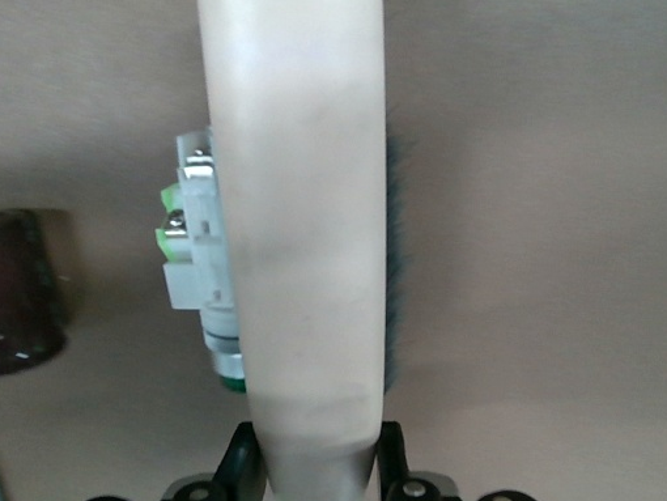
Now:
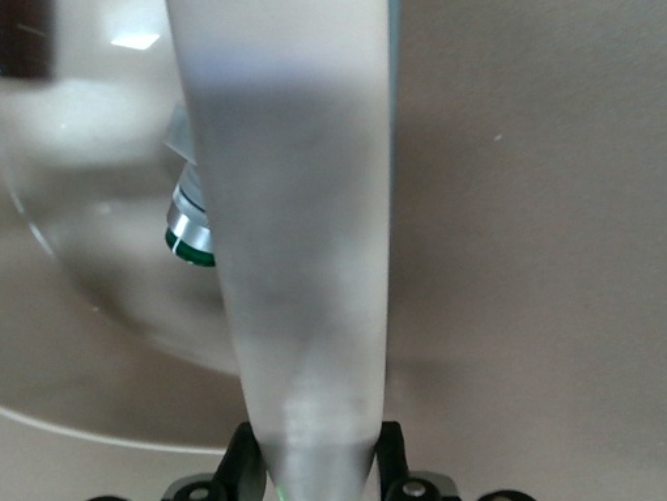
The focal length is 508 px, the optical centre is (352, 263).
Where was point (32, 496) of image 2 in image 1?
out of view
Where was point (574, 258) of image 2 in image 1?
[106, 399]
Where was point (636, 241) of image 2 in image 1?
[142, 383]
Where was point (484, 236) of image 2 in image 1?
[34, 390]
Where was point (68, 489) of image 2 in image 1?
out of view
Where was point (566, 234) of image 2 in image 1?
[92, 383]
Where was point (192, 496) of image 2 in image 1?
on the gripper
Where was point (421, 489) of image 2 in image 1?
on the gripper
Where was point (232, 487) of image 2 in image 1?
on the gripper
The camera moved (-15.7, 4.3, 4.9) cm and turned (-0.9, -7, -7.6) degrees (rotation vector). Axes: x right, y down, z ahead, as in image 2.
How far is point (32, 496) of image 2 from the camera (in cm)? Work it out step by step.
In image 1: out of view, so can't triangulate
Estimated depth ~ 30.0 cm
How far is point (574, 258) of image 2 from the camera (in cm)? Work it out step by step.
In image 1: (106, 399)
Lens distortion: small
Without the rotation = (106, 399) rotated by (0.9, 7, 7.6) degrees = (165, 356)
Disparity in x = 165 - 574 = -409 px
Pixels from centre = 165 - 352 = -187 px
Depth = (focal length * move right - pixels from centre * move ahead) / disparity = (508 * (-15.7) - (-187) * 4.9) / (-409) = (-7975.6 - (-916.3)) / (-409) = -7059.3 / (-409) = 17.3 cm
